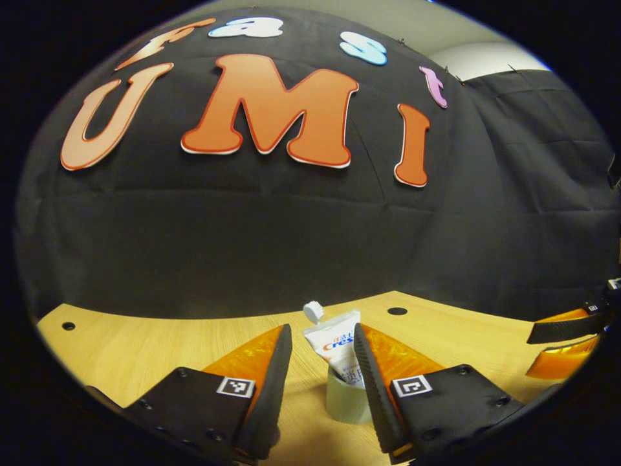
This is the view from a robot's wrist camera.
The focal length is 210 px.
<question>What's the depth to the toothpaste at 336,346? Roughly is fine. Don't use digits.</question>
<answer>one hundred thirty-six millimetres</answer>
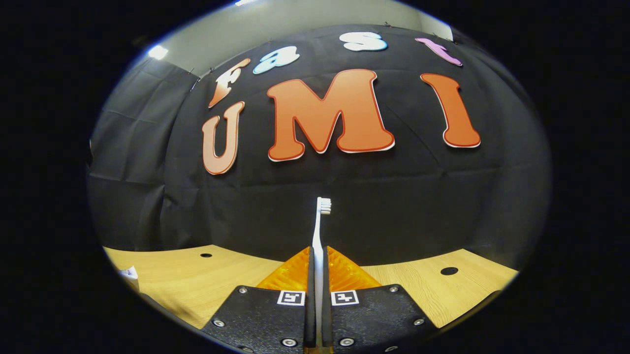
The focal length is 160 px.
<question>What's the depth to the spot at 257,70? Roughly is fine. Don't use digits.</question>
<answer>four hundred sixty-three millimetres</answer>
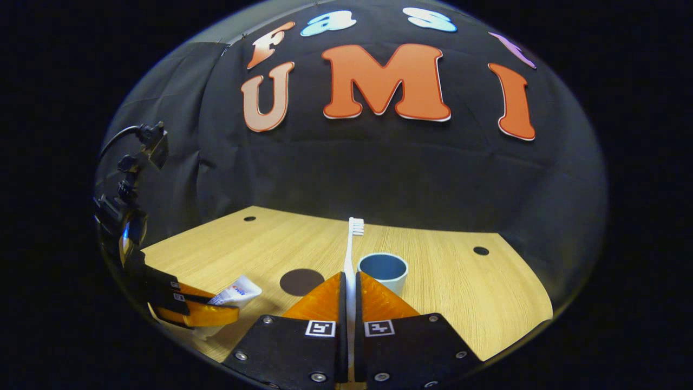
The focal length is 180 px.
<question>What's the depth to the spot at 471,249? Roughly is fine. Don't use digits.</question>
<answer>three hundred fifty-seven millimetres</answer>
